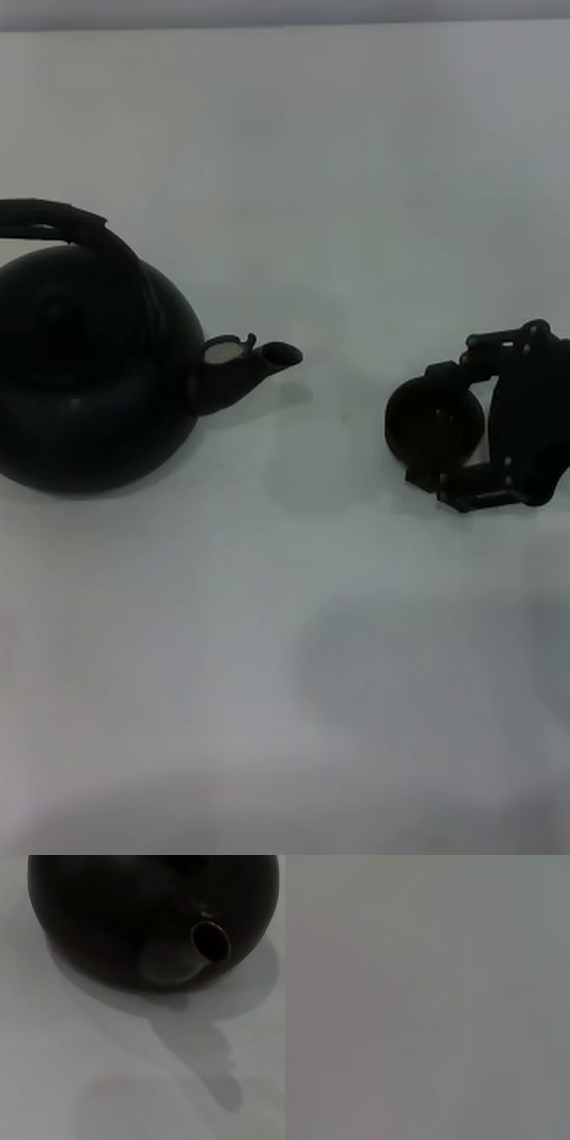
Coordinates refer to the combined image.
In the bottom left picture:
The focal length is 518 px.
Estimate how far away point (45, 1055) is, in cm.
23.5
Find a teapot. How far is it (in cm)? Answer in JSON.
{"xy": [119, 880], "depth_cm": 21.6}
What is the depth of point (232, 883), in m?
0.220
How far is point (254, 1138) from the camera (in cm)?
21.9
